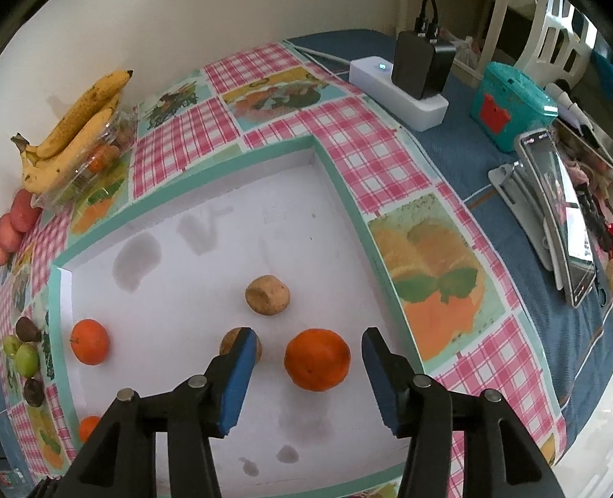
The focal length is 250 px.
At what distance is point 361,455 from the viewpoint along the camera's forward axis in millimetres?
118

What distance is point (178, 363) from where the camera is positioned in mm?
149

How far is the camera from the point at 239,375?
0.085m

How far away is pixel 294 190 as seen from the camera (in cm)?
19.0

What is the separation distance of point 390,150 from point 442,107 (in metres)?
0.086

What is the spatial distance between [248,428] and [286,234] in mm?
138

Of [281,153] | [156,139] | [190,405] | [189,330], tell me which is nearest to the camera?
[190,405]

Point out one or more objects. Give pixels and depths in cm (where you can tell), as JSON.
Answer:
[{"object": "stand", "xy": [525, 209]}, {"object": "orange", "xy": [317, 359], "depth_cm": 11.7}, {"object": "power strip", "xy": [399, 92], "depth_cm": 20.2}, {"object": "brown kiwi", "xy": [229, 343]}]

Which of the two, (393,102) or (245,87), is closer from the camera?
(393,102)

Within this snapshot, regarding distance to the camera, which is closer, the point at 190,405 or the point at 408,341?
the point at 190,405

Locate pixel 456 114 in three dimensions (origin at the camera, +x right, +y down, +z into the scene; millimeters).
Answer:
(174, -162, 227)

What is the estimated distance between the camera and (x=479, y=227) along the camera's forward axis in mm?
172

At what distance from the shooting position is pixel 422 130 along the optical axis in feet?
0.702

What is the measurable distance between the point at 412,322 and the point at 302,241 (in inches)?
3.68

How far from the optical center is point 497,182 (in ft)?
0.610

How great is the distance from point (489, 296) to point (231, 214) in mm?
209

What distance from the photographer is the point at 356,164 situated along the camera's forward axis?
0.198 metres

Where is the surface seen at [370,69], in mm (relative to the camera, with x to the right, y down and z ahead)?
(70, -202, 221)
